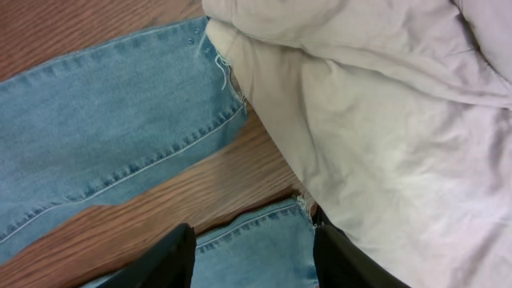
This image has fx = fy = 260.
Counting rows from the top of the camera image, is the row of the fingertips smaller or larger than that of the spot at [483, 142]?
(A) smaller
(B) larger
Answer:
(B) larger
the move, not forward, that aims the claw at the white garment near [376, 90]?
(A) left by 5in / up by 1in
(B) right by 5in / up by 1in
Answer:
(B) right by 5in / up by 1in
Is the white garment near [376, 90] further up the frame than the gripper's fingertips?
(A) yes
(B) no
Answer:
(A) yes
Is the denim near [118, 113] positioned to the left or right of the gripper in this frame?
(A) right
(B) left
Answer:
(B) left
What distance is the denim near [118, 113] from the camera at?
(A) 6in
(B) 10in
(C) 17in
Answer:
(B) 10in
